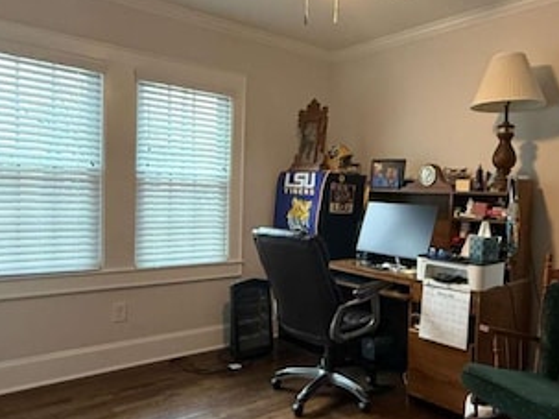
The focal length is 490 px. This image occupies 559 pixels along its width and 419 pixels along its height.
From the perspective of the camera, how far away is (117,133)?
3549 mm

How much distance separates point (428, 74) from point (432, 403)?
234cm

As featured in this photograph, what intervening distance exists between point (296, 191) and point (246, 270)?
2.58 ft

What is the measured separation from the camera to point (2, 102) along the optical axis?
10.4 ft

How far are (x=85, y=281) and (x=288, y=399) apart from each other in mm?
1565

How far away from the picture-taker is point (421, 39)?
371cm

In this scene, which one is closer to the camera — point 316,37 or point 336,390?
point 336,390

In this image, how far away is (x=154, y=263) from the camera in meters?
3.76

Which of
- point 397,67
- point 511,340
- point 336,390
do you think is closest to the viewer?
point 511,340

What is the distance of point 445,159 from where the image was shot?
3.50 meters

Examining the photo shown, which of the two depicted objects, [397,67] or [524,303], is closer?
[524,303]

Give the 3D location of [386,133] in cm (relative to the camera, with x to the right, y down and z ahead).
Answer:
(90, -62, 399)

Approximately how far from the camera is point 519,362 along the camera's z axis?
2.63m

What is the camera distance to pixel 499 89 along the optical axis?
2763 mm

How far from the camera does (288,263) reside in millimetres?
2804

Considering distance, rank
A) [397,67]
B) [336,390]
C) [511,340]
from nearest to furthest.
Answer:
[511,340]
[336,390]
[397,67]

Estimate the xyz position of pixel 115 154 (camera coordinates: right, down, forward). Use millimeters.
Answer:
(-1079, -368, 3551)

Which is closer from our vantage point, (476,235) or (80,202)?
(476,235)

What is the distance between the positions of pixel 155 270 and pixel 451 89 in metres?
2.52

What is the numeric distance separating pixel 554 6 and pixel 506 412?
2.41 m

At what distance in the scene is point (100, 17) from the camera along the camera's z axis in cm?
345

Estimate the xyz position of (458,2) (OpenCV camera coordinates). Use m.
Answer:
(1.19, -1.35, 3.16)

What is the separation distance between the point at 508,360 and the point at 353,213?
1828mm
